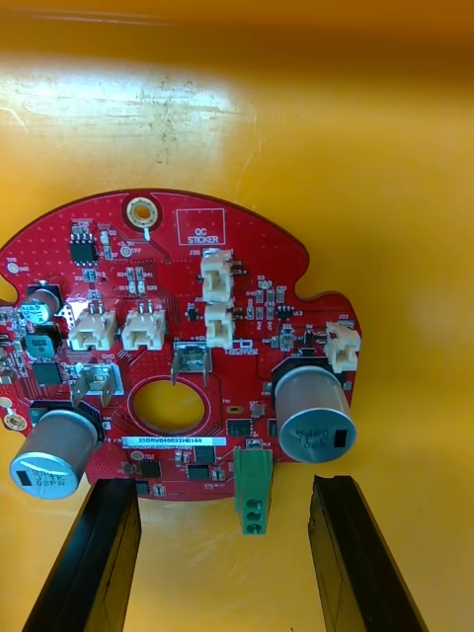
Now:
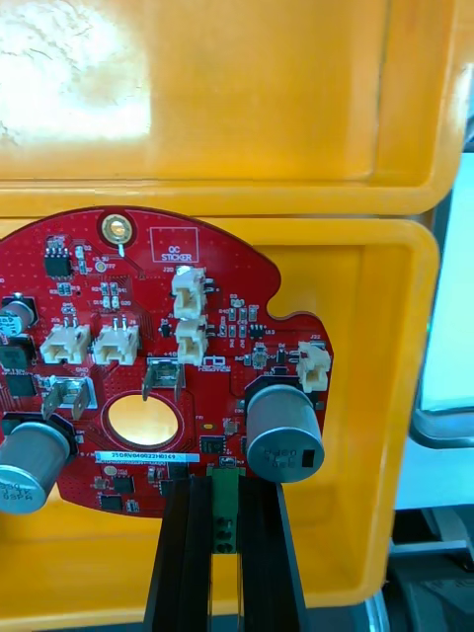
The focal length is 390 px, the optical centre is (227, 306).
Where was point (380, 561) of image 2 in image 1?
out of view
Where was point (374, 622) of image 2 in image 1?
out of view
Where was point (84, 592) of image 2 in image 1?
out of view
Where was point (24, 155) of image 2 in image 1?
out of view
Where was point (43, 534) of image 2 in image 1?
out of view
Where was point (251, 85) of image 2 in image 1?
out of view
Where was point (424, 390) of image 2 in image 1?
out of view
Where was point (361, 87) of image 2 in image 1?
out of view
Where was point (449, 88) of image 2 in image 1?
out of view
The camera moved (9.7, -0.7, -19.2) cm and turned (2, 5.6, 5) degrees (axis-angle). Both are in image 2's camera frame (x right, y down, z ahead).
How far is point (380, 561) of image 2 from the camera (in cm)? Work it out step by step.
Same point in image 1: out of view, so can't triangulate
Estimated depth: about 30.4 cm
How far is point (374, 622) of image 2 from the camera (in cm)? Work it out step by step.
Same point in image 1: out of view, so can't triangulate
Estimated depth: about 55.4 cm
